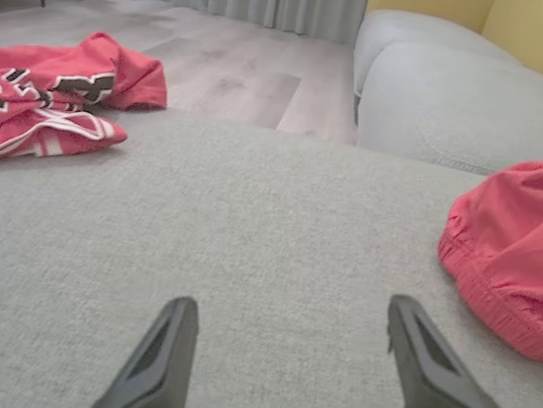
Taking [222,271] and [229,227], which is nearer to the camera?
[222,271]

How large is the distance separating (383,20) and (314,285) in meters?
2.186

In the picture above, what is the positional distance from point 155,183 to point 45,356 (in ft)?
0.509

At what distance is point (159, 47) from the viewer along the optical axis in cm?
247.2

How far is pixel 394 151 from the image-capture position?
2.597 ft

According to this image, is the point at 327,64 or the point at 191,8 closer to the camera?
the point at 327,64

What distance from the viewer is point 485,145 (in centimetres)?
68.2

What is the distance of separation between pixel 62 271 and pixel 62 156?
0.140 m

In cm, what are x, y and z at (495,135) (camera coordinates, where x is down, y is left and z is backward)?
(-10.0, -33.0, -71.0)

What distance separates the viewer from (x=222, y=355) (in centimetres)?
20.4

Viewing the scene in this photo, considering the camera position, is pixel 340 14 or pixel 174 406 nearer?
pixel 174 406

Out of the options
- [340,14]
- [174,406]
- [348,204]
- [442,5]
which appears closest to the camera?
[174,406]

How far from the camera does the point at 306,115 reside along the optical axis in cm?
191.4

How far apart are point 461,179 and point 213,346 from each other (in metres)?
0.310

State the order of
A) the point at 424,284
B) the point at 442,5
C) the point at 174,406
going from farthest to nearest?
the point at 442,5 → the point at 424,284 → the point at 174,406

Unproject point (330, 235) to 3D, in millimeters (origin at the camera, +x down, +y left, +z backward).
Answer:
(20, -37, -299)

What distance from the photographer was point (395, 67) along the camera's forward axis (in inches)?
50.51

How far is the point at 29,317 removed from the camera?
21.0cm

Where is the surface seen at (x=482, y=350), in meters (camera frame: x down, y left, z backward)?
(0.072, -0.105, -0.227)

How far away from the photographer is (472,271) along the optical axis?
24.3 centimetres

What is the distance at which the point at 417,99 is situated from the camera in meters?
0.903

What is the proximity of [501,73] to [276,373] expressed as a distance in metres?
1.202

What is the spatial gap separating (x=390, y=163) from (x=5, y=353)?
1.128ft
